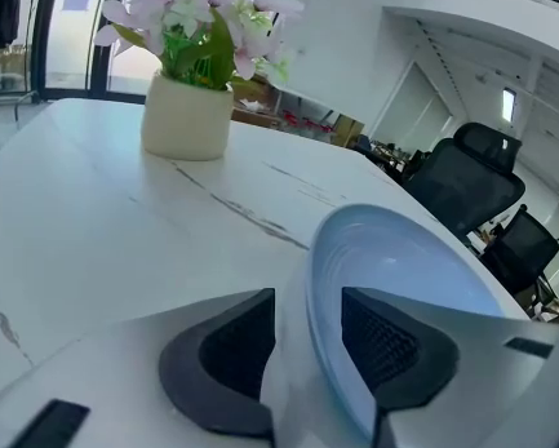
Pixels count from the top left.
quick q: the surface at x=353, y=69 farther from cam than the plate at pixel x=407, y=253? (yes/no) Yes.
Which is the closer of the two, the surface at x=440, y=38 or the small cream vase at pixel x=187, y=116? small cream vase at pixel x=187, y=116
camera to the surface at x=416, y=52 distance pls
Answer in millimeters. 1941
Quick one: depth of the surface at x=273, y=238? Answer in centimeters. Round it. 17
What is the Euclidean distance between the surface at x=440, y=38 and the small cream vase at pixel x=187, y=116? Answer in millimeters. 3870
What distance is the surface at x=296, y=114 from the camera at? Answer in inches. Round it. 77
